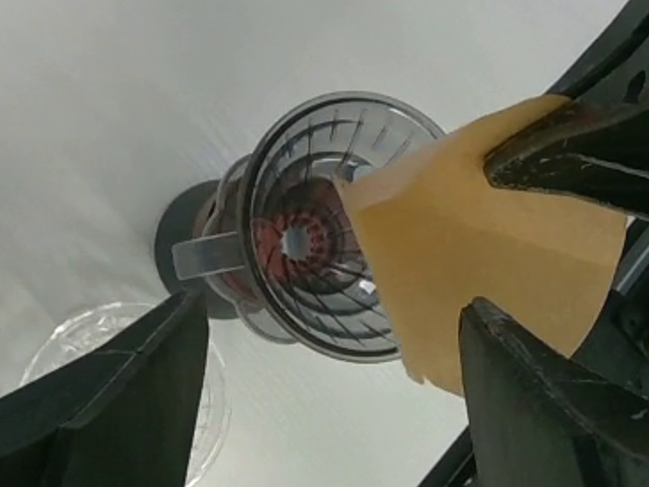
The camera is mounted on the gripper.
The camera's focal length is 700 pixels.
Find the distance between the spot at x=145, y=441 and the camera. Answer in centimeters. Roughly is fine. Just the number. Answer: 10
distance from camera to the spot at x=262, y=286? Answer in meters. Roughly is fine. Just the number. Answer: 0.26
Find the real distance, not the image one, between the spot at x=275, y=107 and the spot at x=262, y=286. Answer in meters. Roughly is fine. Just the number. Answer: 0.25
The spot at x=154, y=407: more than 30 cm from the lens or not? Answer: no
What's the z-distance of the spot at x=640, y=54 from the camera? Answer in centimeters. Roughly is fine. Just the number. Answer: 16
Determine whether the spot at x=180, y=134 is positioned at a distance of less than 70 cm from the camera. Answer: yes
